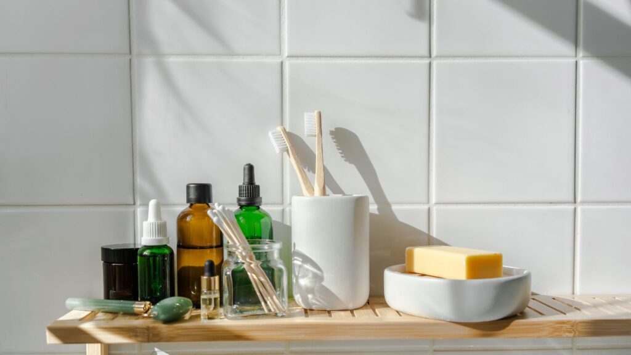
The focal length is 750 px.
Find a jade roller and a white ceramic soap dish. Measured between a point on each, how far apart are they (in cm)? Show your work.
Jade roller: at (135, 307), depth ≈ 69.3 cm
White ceramic soap dish: at (456, 296), depth ≈ 65.8 cm
Difference in the image plane ≈ 29.2 cm
Depth difference = 69.3 - 65.8 = 3.5 cm
Straight-line distance = sqrt(difference in the image plane^2 + depth difference^2) = sqrt(29.2^2 + 3.5^2) = 29.4 cm
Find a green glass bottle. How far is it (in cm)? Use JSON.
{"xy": [252, 230], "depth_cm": 75.0}
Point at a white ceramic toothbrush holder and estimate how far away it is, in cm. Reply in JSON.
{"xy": [331, 251], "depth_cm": 70.5}
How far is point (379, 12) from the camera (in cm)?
78.6
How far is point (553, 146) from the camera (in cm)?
79.7
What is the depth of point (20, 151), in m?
0.78
